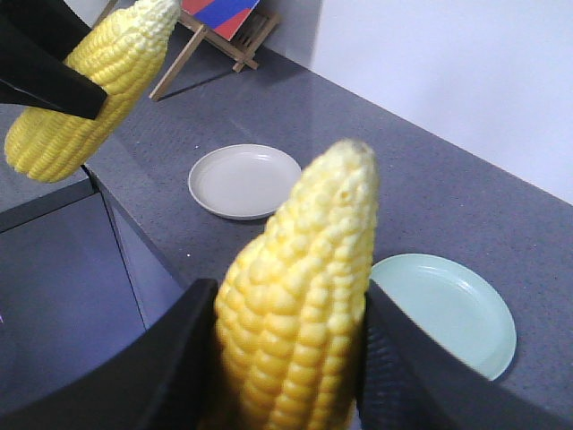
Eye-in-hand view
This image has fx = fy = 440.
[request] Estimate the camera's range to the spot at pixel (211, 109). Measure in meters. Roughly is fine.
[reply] Approximately 0.99 meters.
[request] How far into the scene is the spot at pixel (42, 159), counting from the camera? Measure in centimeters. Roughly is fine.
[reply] It's roughly 30 centimeters from the lens.
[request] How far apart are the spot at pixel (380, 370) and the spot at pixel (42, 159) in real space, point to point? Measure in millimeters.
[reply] Just about 285 millimeters.
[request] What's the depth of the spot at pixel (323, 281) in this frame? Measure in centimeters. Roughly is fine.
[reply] Roughly 10 centimeters.
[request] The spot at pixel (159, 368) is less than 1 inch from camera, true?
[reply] no
